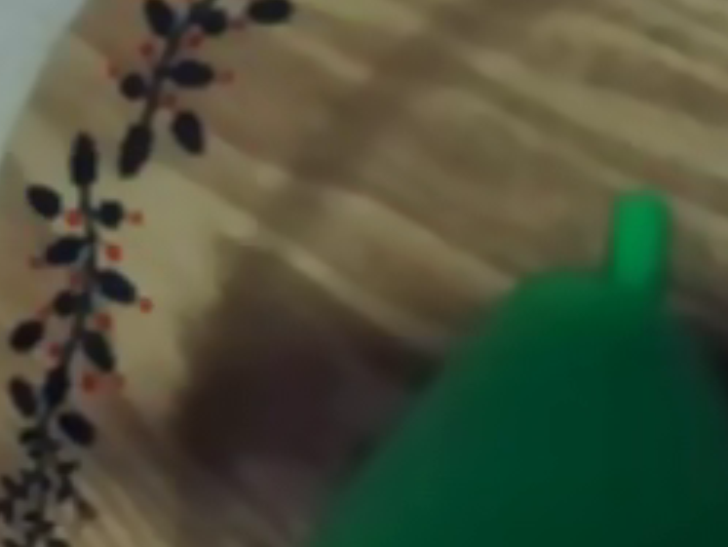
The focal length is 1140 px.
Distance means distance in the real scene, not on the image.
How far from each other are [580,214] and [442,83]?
3.1cm

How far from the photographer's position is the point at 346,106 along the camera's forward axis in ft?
0.616

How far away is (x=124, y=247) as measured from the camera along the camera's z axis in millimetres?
200

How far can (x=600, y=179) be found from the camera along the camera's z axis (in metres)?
0.173

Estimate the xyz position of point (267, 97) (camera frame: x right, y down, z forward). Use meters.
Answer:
(-0.017, -0.030, 0.192)

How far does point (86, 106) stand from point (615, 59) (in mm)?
95

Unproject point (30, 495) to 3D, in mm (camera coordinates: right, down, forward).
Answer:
(-64, 41, 206)

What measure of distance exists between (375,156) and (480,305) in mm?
30

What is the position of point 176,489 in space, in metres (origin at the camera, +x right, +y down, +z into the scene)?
(-0.034, 0.038, 0.198)

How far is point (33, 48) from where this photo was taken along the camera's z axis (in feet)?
0.729

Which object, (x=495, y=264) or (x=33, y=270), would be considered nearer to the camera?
(x=495, y=264)

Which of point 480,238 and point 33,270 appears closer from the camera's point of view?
point 480,238

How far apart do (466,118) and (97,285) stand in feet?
0.240

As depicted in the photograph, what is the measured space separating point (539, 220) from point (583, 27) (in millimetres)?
32

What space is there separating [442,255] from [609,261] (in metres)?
0.027

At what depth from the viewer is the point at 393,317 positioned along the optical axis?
186mm

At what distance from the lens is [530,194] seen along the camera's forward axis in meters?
0.177

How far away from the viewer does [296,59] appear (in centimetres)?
19.0

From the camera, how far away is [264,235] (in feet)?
0.632

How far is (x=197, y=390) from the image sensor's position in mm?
197
